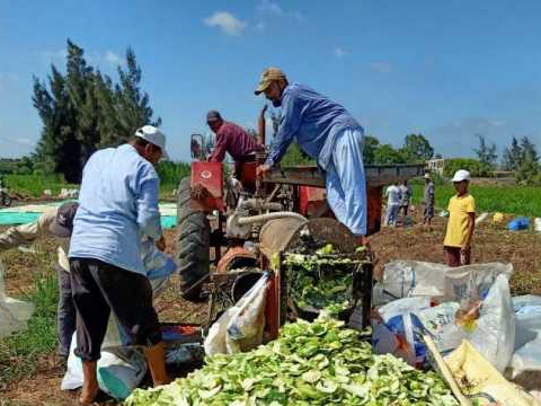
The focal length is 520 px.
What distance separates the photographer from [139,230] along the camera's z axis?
3141 millimetres

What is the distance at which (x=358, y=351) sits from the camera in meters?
2.56

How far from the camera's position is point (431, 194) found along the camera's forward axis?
14.3 m

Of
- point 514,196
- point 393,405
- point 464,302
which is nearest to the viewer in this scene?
point 393,405

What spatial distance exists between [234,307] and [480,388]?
1.41 meters

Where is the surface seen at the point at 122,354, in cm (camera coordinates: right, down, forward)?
(-95, 97, 333)

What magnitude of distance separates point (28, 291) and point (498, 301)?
16.2ft

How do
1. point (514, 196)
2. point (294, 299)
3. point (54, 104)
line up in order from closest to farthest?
point (294, 299) → point (514, 196) → point (54, 104)

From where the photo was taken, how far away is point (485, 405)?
2.33 m

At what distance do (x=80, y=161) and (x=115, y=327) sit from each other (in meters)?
34.1

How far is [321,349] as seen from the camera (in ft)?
8.20

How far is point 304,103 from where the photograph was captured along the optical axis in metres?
3.63

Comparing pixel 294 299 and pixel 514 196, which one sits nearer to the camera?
pixel 294 299

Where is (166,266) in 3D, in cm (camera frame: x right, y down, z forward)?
(-75, 46, 372)

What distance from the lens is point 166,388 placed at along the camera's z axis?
8.50ft

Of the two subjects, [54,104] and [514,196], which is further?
[54,104]

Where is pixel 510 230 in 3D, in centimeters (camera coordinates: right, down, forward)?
(646, 74, 1382)

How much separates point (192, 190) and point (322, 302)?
111 inches

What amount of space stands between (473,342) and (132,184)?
218 cm

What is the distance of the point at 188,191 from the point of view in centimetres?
547

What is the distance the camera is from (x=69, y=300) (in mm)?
3681

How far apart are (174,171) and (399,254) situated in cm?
2267

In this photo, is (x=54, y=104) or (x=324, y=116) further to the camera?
(x=54, y=104)
